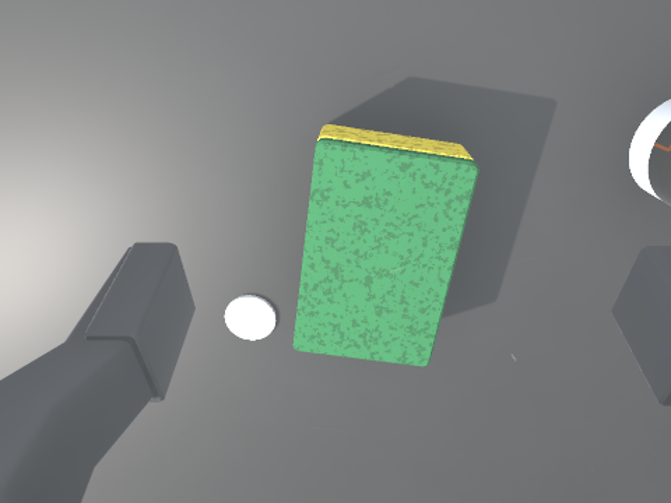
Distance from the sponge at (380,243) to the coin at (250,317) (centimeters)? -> about 8.3 cm
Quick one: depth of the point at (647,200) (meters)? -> about 0.205 m
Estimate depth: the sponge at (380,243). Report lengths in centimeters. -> about 18.5 cm
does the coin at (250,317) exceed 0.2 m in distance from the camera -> yes
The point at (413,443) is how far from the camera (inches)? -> about 10.5 in
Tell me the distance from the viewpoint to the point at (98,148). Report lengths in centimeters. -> about 20.7 cm
